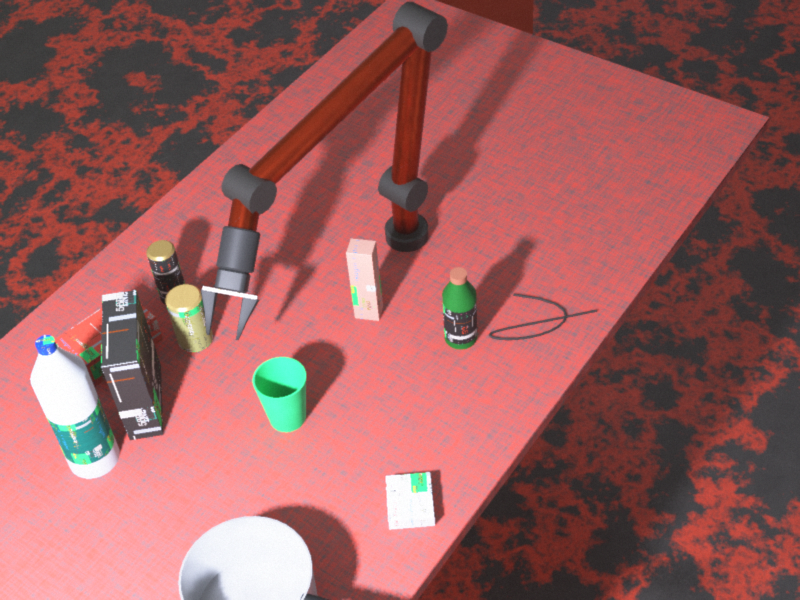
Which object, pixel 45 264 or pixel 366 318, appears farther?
pixel 45 264

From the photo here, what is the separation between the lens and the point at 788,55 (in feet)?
13.447

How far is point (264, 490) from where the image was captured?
2072 mm

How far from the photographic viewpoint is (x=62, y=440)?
6.682ft

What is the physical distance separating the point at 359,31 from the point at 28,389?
1.192 meters

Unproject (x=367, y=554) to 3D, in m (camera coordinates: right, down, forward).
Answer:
(-0.052, 0.408, 1.979)

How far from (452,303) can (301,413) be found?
0.325 metres

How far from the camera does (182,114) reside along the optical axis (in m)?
4.091

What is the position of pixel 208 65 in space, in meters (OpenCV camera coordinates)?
(-0.662, -0.810, 4.261)

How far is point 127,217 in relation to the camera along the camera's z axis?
12.388 ft

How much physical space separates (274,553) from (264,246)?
0.710m

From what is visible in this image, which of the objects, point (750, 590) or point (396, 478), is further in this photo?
point (750, 590)

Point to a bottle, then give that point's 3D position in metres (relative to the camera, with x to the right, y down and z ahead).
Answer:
[459, 311], at (0.105, 0.020, 2.171)

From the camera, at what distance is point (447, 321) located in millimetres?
2207

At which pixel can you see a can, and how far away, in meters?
[164, 267], 2.282 meters

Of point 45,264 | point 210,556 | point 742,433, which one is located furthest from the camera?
point 45,264

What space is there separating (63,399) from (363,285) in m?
0.579

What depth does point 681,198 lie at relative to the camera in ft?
8.119

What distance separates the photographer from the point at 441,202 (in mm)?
2511
